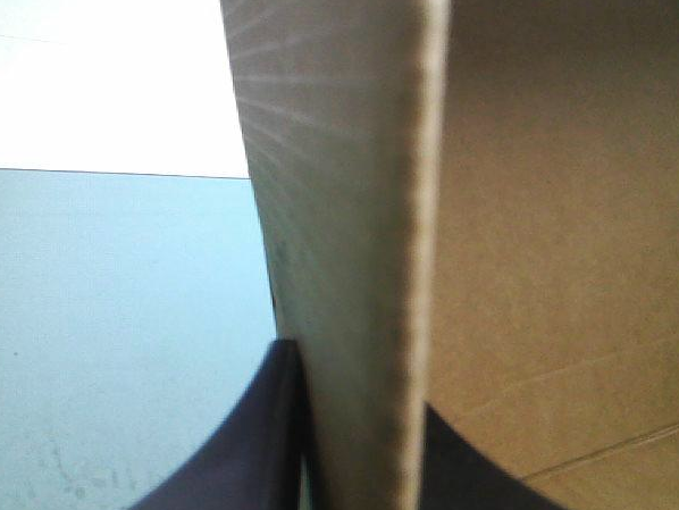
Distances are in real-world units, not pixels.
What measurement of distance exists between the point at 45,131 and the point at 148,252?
17.5 centimetres

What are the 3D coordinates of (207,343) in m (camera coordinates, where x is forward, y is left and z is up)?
(0.419, 0.098, -0.066)

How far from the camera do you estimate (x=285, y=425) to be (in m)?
0.08

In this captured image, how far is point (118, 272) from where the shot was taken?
0.43m

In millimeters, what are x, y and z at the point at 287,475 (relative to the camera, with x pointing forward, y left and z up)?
(80, 7, -31)

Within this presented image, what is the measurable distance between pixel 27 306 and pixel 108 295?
52mm

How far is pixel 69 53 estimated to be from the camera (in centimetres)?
54.2

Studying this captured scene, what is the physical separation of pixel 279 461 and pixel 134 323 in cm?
35.8

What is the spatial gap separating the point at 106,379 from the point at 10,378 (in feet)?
0.18

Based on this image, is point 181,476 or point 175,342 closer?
point 181,476

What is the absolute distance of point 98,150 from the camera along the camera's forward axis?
0.53 metres

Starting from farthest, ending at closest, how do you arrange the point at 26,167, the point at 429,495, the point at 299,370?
the point at 26,167, the point at 299,370, the point at 429,495

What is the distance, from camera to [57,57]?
0.54m

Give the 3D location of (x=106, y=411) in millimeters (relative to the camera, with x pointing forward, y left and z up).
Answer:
(351, 144, -97)

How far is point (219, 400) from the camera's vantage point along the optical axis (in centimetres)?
39.2

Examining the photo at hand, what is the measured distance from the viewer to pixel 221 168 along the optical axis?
60.0 cm

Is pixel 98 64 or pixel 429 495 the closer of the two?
pixel 429 495

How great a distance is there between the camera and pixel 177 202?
0.51 m

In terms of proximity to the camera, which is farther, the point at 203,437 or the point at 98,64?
the point at 98,64

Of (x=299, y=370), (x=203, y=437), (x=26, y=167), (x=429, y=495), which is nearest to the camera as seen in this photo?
(x=429, y=495)

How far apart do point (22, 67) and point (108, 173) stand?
0.444 feet

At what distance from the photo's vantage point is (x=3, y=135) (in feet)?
1.61

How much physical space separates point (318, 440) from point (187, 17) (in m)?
0.58
